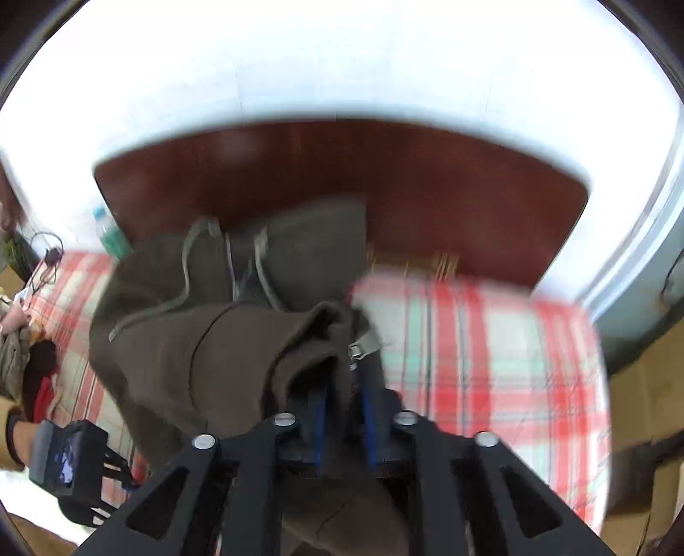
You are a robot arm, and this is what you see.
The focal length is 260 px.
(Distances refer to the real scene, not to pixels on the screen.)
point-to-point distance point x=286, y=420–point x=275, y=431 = 6 mm
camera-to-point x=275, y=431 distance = 68 mm
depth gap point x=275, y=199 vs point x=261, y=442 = 272 mm
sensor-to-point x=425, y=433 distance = 64 mm
